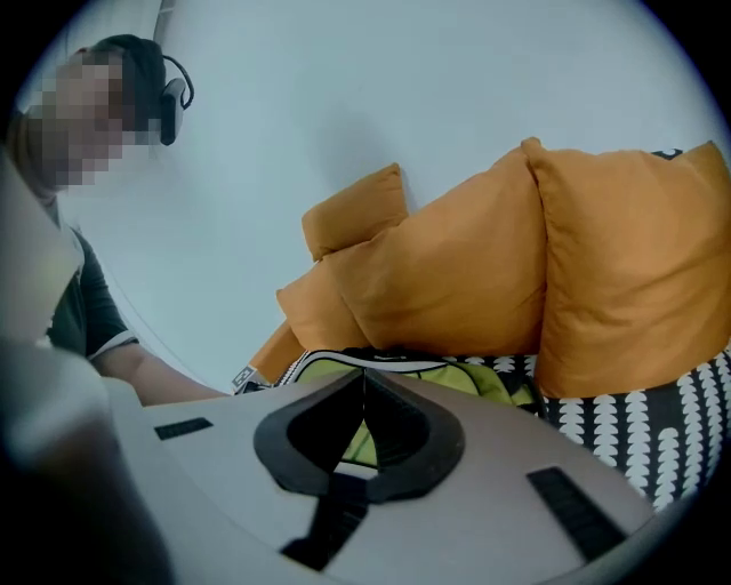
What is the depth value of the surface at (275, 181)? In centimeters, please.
51.9 centimeters
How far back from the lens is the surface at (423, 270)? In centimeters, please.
27.2 centimeters
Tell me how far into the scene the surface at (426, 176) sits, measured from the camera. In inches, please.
12.9 inches
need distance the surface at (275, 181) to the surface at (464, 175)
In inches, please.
23.4 inches
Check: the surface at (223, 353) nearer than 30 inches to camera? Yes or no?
no
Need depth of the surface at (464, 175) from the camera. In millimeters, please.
296 millimeters
